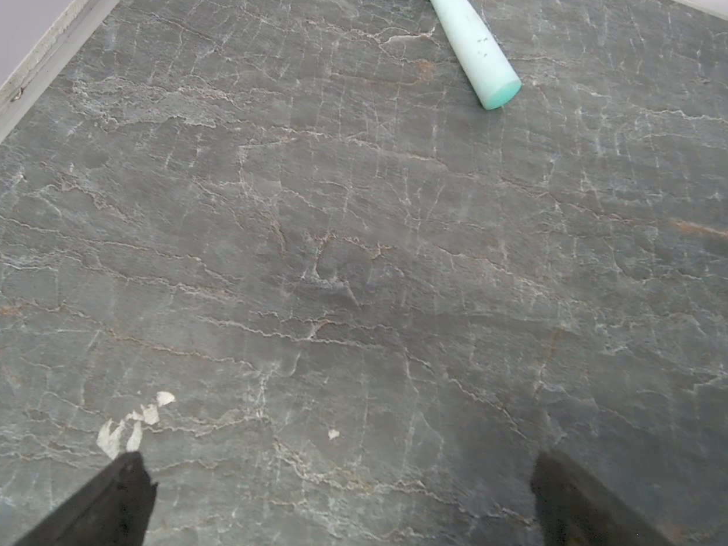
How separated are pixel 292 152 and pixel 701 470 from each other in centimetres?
27.6

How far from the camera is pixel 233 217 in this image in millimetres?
225

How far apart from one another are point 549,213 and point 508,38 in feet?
0.440

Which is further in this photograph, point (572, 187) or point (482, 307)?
point (572, 187)

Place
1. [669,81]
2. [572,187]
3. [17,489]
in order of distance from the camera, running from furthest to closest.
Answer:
[669,81]
[572,187]
[17,489]

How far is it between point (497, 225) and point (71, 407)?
251 millimetres

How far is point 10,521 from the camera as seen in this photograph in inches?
6.72

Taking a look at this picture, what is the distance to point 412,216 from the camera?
0.242 metres

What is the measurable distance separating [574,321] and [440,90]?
16.3 cm

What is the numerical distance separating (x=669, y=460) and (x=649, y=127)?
0.201 metres

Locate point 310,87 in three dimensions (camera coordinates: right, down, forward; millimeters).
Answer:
(-37, -118, 259)

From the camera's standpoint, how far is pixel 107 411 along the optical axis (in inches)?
7.43

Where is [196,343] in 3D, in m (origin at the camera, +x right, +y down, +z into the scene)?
(-0.089, 0.035, 0.203)

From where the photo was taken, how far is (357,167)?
0.807 ft

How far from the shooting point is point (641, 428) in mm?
225

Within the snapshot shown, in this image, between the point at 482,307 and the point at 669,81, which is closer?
the point at 482,307

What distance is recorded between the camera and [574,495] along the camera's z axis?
0.086 m

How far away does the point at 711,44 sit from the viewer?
0.320 meters

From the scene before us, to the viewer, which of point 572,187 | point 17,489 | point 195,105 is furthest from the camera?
point 572,187

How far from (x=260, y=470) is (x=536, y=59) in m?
0.311

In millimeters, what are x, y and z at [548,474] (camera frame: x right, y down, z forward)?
(42, 43, 96)

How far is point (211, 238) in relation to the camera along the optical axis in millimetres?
220

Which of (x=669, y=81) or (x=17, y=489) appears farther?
(x=669, y=81)
